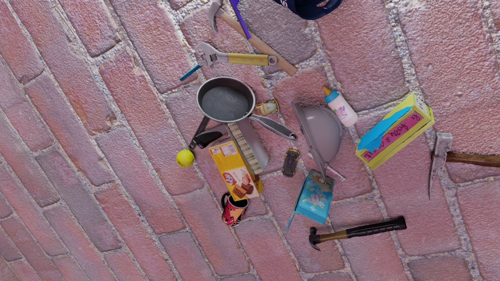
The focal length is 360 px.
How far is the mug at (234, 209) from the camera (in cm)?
138.0
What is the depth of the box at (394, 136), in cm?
103.4
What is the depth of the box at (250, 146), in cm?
120.6
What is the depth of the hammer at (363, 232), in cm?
123.5
